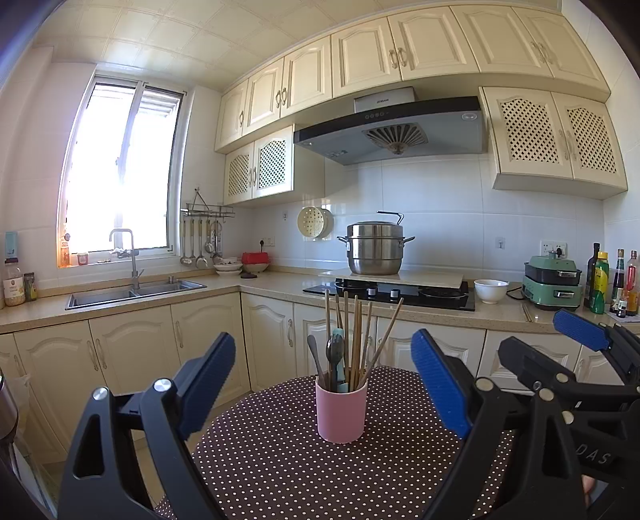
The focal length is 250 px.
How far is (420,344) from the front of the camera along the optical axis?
0.353ft

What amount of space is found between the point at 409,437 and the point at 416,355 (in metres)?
0.34

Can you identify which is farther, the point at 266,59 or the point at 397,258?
the point at 266,59

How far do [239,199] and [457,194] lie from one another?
57.07 inches

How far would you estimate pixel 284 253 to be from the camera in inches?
75.02

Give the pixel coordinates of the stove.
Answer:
[390,293]

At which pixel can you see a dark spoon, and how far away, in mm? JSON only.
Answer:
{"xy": [335, 350], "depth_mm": 393}

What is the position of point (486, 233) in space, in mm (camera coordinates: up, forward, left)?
(182, 1078, -868)

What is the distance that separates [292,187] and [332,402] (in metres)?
1.27

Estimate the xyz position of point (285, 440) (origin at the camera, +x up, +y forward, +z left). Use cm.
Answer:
(-29.1, 33.7, 6.1)

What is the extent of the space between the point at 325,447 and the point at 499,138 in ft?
3.92

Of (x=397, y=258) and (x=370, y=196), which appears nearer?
(x=397, y=258)

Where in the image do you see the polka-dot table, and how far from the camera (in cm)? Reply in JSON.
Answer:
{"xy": [304, 472], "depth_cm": 26.4}

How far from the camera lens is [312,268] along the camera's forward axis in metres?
1.76

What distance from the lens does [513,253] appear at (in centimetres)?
99.8

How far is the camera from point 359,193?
1495 mm

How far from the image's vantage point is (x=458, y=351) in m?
0.71

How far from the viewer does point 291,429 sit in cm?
36.6

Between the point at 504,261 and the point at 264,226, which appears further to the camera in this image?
the point at 264,226

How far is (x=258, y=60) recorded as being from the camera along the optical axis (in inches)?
49.56
